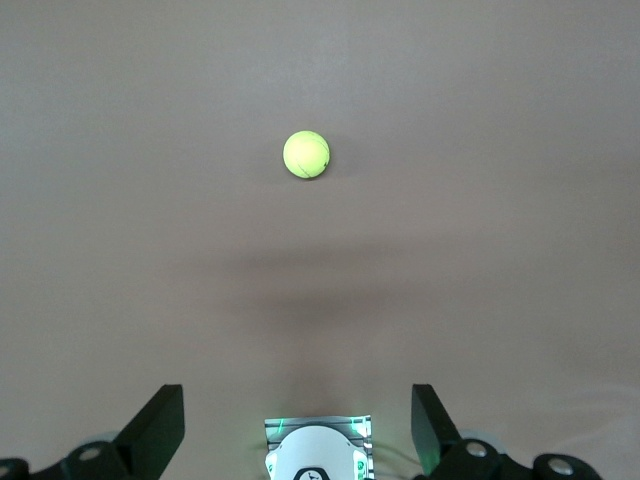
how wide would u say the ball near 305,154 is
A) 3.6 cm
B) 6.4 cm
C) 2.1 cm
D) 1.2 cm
B) 6.4 cm
